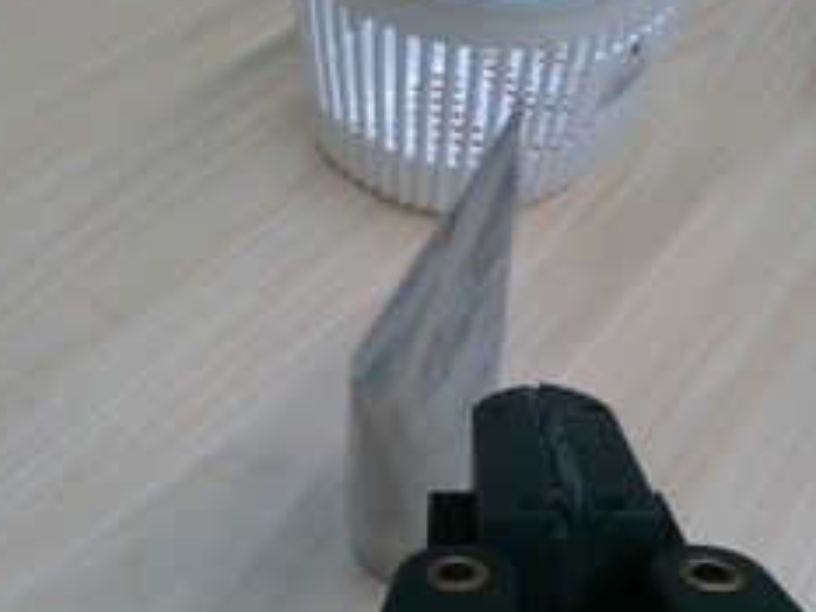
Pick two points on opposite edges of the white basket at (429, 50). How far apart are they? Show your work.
Real span ≈ 12.1 cm
Edge pixels: (313, 94), (635, 94)
Apparent span = 635 - 313 = 322 px
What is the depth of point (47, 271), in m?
0.275
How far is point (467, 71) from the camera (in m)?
0.240
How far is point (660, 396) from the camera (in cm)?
27.7
